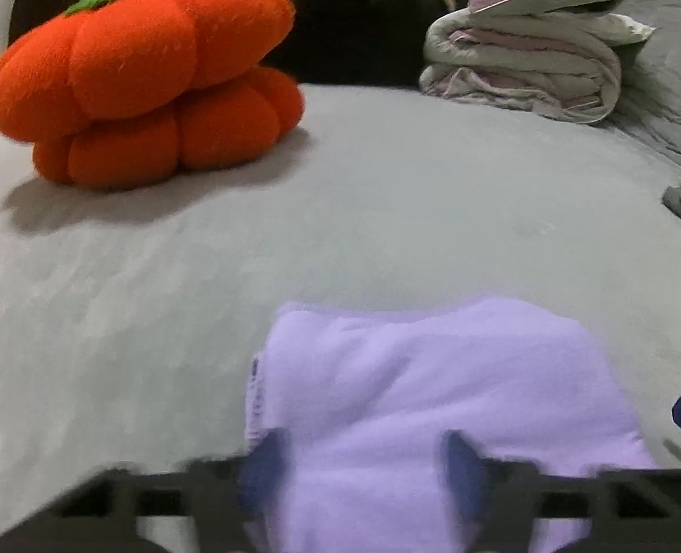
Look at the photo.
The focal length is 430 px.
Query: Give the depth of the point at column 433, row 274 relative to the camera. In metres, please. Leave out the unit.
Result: 0.299
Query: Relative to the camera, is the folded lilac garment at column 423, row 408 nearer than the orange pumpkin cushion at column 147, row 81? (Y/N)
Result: Y
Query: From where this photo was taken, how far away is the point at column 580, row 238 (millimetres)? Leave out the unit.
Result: 371
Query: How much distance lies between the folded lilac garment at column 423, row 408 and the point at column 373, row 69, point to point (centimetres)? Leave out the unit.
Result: 101.3
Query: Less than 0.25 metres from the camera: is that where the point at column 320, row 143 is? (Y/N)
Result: N
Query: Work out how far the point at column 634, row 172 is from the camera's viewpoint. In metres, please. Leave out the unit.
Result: 0.601
